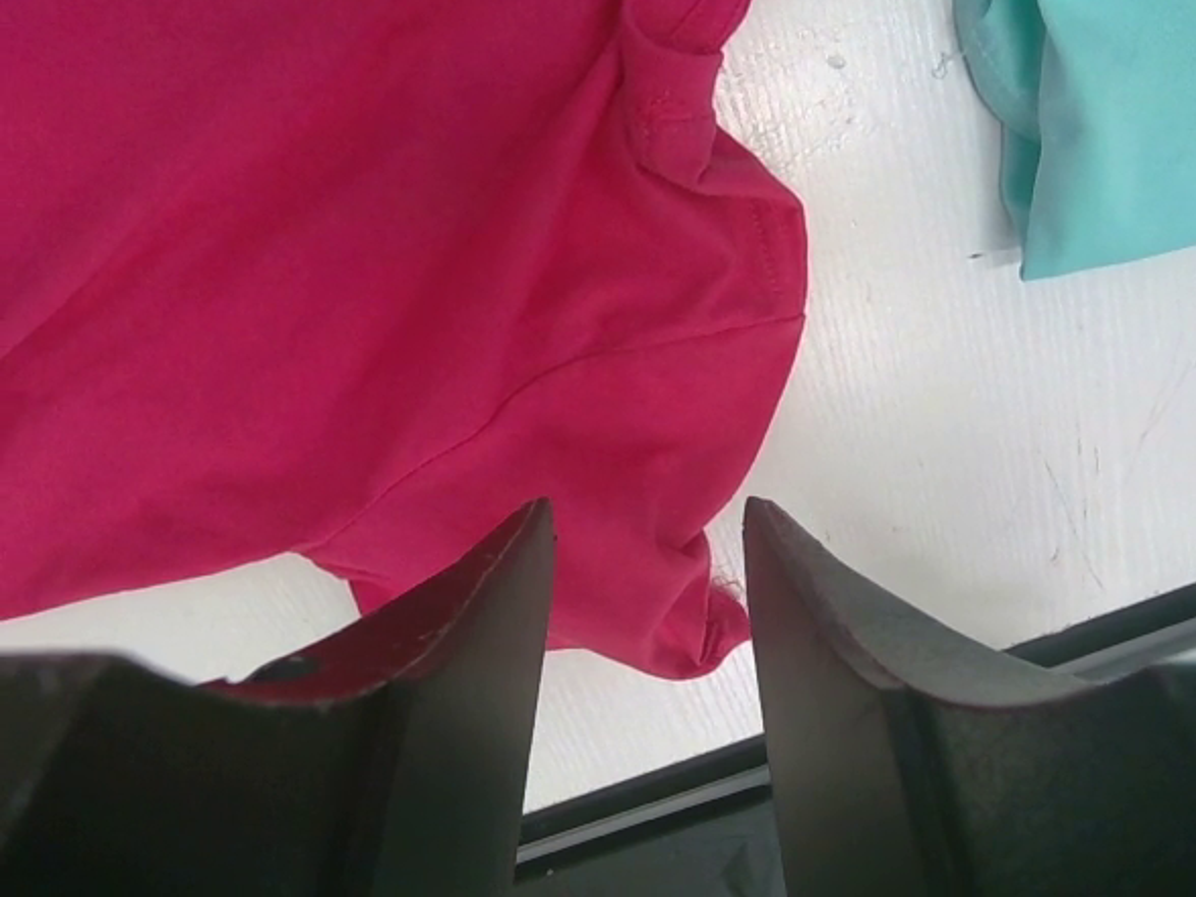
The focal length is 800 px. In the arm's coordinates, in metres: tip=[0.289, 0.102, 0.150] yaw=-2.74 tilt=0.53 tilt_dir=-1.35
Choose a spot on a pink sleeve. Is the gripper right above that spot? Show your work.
Pink sleeve: at (694, 330)
Spot straight below the gripper: (610, 342)
Error right in the picture ≈ 0.028 m
Error up in the picture ≈ 0.005 m
Picture right, in the arm's axes = (cos(yaw), sin(yaw)) = (cos(-2.74), sin(-2.74)) = (-0.920, -0.391)
Picture up, in the arm's axes = (-sin(yaw), cos(yaw)) = (0.391, -0.920)
Move = error right × picture right + error up × picture up = 0.028 × (-0.920, -0.391) + 0.005 × (0.391, -0.920) = (-0.024, -0.016) m
New position = tip + move = (0.289, 0.102) + (-0.024, -0.016) = (0.265, 0.086) m
Length of the move = √((-0.024)² + (-0.016)²) = 0.029 m
Lined up (within 0.02 m)? 0.029 ≥ 0.02, so no
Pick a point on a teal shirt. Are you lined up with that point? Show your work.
Teal shirt: at (1160, 88)
Spot straight below the gripper: (610, 342)
Error right in the picture ≈ 0.160 m
Error up in the picture ≈ 0.081 m
Picture right, in the arm's axes = (cos(yaw), sin(yaw)) = (cos(-2.74), sin(-2.74)) = (-0.920, -0.391)
Picture up, in the arm's axes = (-sin(yaw), cos(yaw)) = (0.391, -0.920)
Move = error right × picture right + error up × picture up = 0.160 × (-0.920, -0.391) + 0.081 × (0.391, -0.920) = (-0.116, -0.137) m
New position = tip + move = (0.289, 0.102) + (-0.116, -0.137) = (0.173, -0.035) m
Length of the move = √((-0.116)² + (-0.137)²) = 0.180 m
Lined up (within 0.02 m)? 0.180 ≥ 0.02, so no
